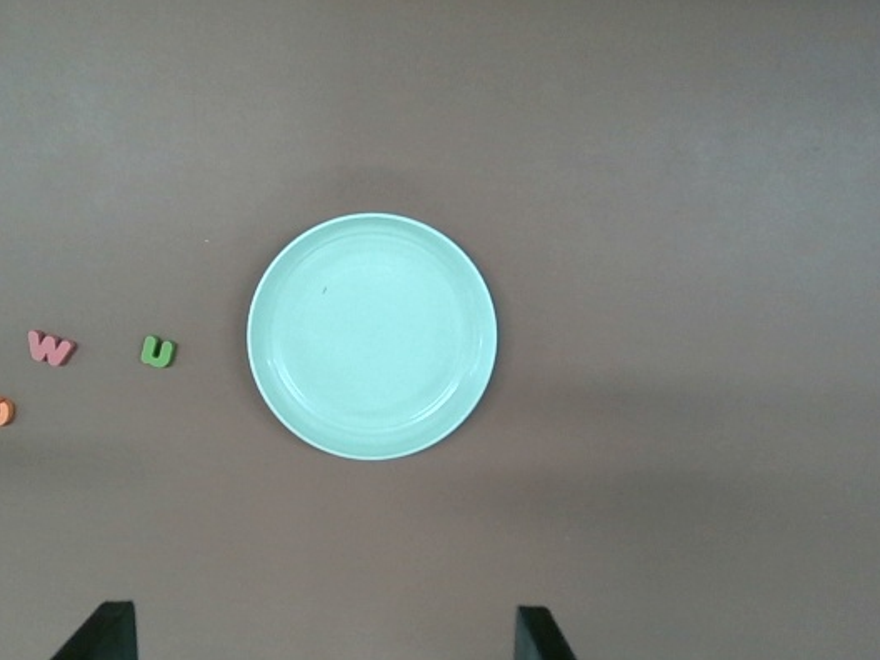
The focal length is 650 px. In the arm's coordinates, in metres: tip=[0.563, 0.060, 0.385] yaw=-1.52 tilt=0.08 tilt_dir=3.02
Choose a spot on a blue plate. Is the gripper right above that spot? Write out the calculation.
Blue plate: at (372, 320)
Going straight down, the gripper lands at: (362, 367)
Error right in the image ≈ 0.009 m
Error up in the image ≈ 0.040 m
Image right, in the arm's axes = (cos(yaw), sin(yaw)) = (cos(-1.52), sin(-1.52)) = (0.051, -0.999)
Image up, in the arm's axes = (-sin(yaw), cos(yaw)) = (0.999, 0.051)
Move = error right * image right + error up * image up = 0.009 * (0.051, -0.999) + 0.040 * (0.999, 0.051) = (0.040, -0.007) m
Target = tip + move = (0.563, 0.060) + (0.040, -0.007) = (0.603, 0.053) m
Length of the move = sqrt(0.040^2 + (-0.007)^2) = 0.041 m
Lined up (within 0.02 m)? 0.041 >= 0.02, so no
